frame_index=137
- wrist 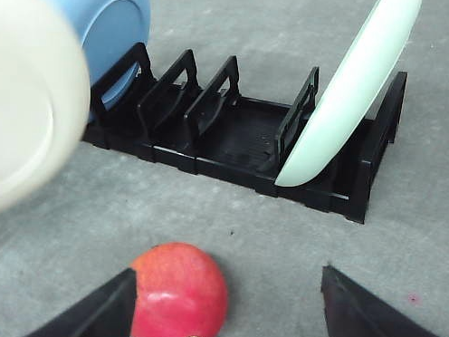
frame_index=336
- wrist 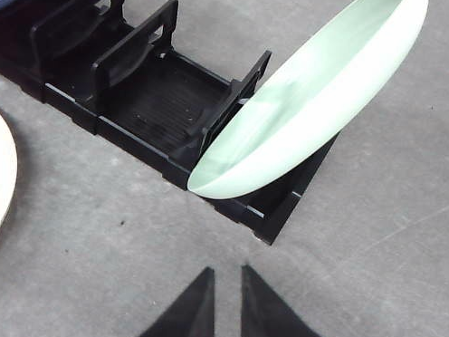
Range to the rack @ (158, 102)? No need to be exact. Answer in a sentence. The scene depth at the rack @ (158, 102) is 375 millimeters.
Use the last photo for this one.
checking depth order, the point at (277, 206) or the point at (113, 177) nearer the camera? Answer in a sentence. Between the point at (277, 206) and the point at (113, 177), the one more in the foreground is the point at (277, 206).
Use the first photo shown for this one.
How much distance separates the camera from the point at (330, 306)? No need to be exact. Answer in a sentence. The distance between the lens and the point at (330, 306) is 112 millimeters.
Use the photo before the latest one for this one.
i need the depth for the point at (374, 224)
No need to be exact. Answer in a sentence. The point at (374, 224) has a depth from the camera of 358 millimeters.
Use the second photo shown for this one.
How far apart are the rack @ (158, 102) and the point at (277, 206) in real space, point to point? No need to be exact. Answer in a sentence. The distance from the rack @ (158, 102) to the point at (277, 206) is 158 millimeters.
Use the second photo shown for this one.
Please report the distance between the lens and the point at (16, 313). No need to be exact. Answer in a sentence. The point at (16, 313) has a depth from the camera of 269 millimeters.
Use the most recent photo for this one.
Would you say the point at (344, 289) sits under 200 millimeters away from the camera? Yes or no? no
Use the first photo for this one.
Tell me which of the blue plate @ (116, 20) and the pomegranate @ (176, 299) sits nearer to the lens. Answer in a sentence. Measured from the camera, the closer of the blue plate @ (116, 20) and the pomegranate @ (176, 299) is the pomegranate.
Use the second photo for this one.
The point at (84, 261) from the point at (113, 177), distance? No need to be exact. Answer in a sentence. A string stretched from the point at (84, 261) to the point at (113, 177) would measure 72 millimeters.
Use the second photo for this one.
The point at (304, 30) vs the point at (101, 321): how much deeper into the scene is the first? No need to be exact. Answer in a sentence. The offset in depth of the point at (304, 30) relative to the point at (101, 321) is 200 millimeters.
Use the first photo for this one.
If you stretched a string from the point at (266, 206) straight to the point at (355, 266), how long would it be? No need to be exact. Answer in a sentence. The 3D distance between the point at (266, 206) and the point at (355, 266) comes to 98 millimeters.
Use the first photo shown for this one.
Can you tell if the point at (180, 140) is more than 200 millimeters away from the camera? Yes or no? yes
